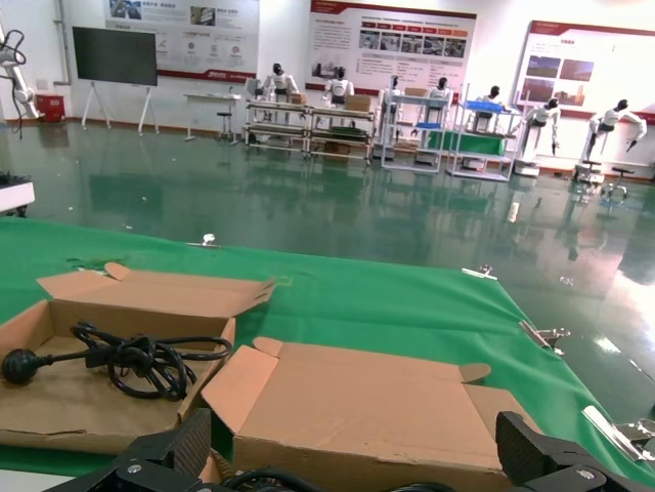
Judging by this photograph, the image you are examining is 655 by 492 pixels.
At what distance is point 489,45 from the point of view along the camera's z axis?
5.643 m

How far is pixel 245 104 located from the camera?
226.52 inches

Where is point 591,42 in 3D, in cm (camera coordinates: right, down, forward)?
(358.3, -282.5, 543.3)

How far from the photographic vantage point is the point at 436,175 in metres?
5.439

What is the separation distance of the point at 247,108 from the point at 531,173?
13.781 feet

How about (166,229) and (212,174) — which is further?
(212,174)

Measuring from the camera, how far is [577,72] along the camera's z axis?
5.579m

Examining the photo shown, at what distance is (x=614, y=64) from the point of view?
5452 millimetres

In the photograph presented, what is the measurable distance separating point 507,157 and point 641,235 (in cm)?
197.7

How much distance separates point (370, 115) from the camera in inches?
209.29

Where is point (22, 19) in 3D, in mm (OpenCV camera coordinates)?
(-4092, -3040, 5285)

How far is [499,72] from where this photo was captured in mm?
5722

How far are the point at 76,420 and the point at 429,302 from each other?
21.01 inches

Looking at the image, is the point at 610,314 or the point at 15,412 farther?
the point at 610,314

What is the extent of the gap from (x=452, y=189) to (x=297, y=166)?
6.519ft

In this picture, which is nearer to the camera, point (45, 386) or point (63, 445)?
point (63, 445)

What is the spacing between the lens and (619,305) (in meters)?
2.545

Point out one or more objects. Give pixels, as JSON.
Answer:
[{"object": "coiled cord", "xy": [134, 359]}]
